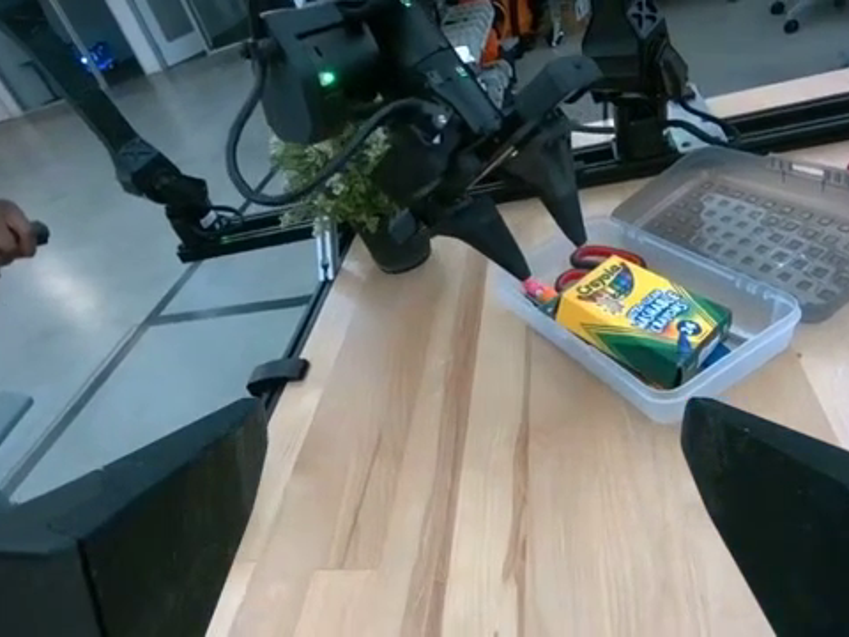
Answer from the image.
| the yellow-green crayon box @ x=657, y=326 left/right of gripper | Right. |
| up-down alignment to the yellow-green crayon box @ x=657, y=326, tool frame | 87 millimeters down. |
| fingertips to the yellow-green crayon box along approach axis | 275 millimeters. |
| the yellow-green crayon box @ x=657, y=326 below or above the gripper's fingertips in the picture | Above. |
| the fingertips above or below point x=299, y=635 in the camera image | Above. |
